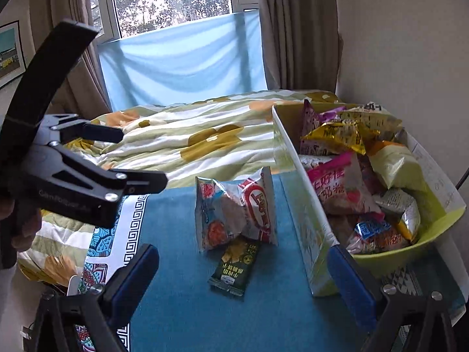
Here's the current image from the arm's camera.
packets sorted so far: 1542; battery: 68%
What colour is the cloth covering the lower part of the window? The cloth over the window is light blue.
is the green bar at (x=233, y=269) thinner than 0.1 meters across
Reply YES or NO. YES
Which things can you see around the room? I can see a box full of snack packets, a wrapped packet and a small dark bar on a blue cloth, a bed with a patterned cover, a window with curtains, a framed picture and another black gripper-like device held by a hand.
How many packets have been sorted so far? 1542 packets
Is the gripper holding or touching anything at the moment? No, the gripper's jaws are open and not holding anything.
